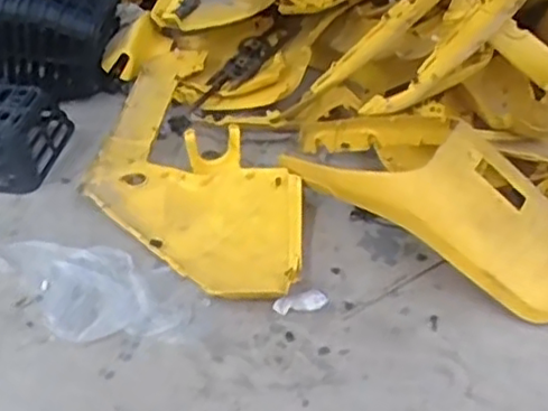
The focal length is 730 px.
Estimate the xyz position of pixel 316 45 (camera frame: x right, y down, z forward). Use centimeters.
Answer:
(10.0, -37.6, 170.3)

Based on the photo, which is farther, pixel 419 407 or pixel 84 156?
pixel 84 156

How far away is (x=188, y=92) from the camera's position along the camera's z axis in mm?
1709

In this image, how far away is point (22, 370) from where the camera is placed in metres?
1.088

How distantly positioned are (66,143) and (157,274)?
1.554 ft

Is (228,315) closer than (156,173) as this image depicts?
Yes

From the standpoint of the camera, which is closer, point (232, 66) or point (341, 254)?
point (341, 254)

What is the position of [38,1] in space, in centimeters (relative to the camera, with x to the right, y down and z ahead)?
(-50.5, -43.8, 157.1)

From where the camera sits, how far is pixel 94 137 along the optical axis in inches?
61.48

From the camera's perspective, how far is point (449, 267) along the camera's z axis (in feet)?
3.995

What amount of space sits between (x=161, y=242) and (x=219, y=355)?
281 mm

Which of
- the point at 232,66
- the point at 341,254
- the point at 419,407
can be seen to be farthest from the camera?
the point at 232,66

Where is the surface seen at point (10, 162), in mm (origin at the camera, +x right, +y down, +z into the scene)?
(-517, -84, 1445)

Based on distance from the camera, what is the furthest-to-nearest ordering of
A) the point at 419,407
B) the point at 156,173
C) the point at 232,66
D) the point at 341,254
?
the point at 232,66 → the point at 156,173 → the point at 341,254 → the point at 419,407

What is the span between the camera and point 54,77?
1678mm

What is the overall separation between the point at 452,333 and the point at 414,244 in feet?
0.707

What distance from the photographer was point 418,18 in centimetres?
165.0

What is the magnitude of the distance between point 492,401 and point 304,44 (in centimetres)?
97.0

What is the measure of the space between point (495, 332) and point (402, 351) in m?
0.155

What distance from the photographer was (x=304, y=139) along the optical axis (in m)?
1.525

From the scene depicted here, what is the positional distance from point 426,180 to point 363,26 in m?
0.718

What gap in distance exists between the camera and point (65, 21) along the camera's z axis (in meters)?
1.585

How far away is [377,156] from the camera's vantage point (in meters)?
1.476
